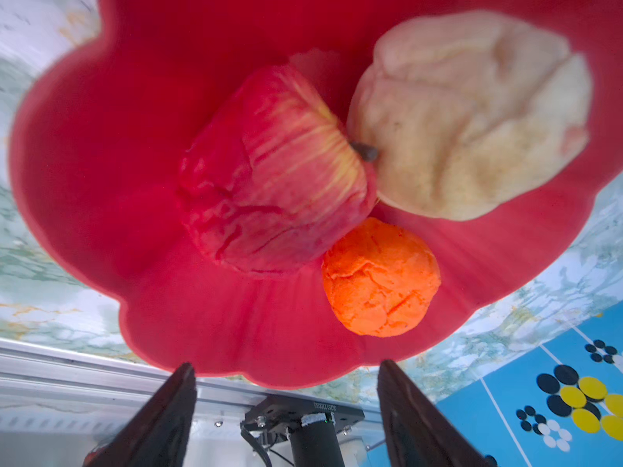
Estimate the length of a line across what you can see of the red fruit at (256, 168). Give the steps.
Physical span ≈ 5.5 cm
Opposite edges: (213, 118), (326, 250)
Span in pixels = √((326 − 213)² + (250 − 118)²) = 174 px
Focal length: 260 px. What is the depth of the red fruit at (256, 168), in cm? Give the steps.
Depth = focal length × physical span ÷ span in pixels = 260 × 5.5 ÷ 174 = 8.2 cm
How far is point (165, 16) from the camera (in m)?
0.068
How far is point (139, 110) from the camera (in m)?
0.082
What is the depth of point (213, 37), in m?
0.081
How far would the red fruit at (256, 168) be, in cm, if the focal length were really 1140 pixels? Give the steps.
Depth = focal length × physical span ÷ span in pixels = 1140 × 5.5 ÷ 174 = 36.0 cm
